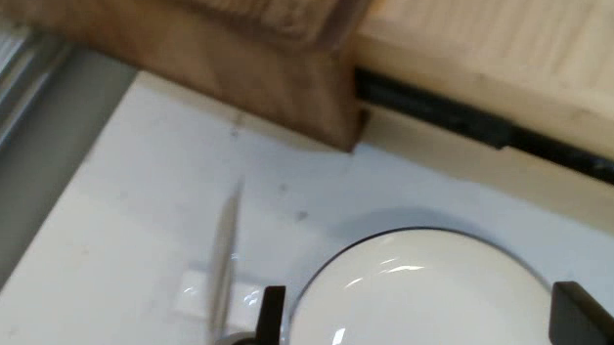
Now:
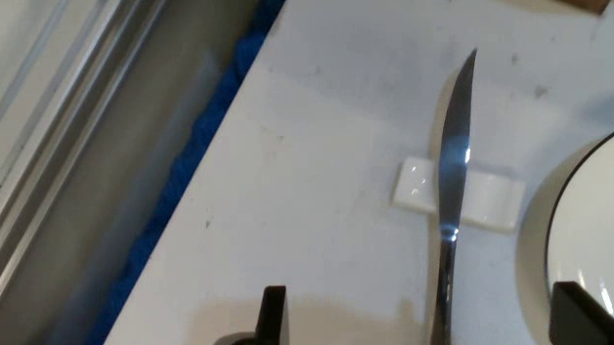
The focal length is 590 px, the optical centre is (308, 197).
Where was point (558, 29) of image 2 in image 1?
[317, 164]
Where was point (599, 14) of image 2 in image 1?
[349, 152]
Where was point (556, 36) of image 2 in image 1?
[316, 170]
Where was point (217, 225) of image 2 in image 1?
[17, 335]
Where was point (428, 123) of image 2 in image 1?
[211, 241]
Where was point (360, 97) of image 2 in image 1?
[156, 218]
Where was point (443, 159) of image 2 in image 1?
[218, 272]
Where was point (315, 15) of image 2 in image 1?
[125, 147]
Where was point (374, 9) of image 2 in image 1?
[174, 144]
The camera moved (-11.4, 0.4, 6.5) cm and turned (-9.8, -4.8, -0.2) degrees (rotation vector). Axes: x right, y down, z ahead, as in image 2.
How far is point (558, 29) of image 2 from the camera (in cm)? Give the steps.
Match in image 1: (317, 164)
Lens distortion: small
Without the rotation = (317, 164) rotated by (9.8, 4.8, 0.2) degrees = (368, 60)
Parallax in x = 368 − 558 = -190 px
Pixels from centre = 368 − 308 = 60 px
Depth = (focal length × move right − pixels from centre × move ahead) / parallax = (590 × (-11.4) − 60 × 6.5) / (-190) = (-6726 − 390) / (-190) = -7116 / (-190) = 37.5 cm
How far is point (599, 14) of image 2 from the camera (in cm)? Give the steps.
Match in image 1: (349, 152)
Lens distortion: small
Without the rotation = (349, 152) rotated by (9.8, 4.8, 0.2) degrees = (401, 47)
Parallax in x = 401 − 599 = -198 px
Pixels from centre = 401 − 308 = 93 px
Depth = (focal length × move right − pixels from centre × move ahead) / parallax = (590 × (-11.4) − 93 × 6.5) / (-198) = (-6726 − 604.5) / (-198) = -7330.5 / (-198) = 37.0 cm
